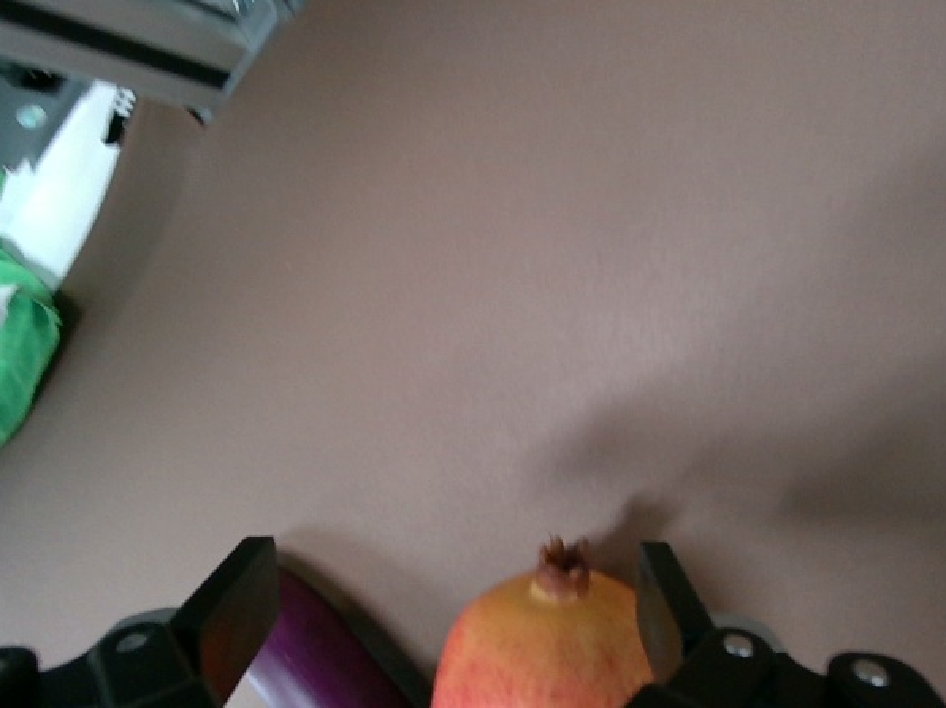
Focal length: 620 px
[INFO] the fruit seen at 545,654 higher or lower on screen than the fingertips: Lower.
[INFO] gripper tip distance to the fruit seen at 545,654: 3.4 cm.
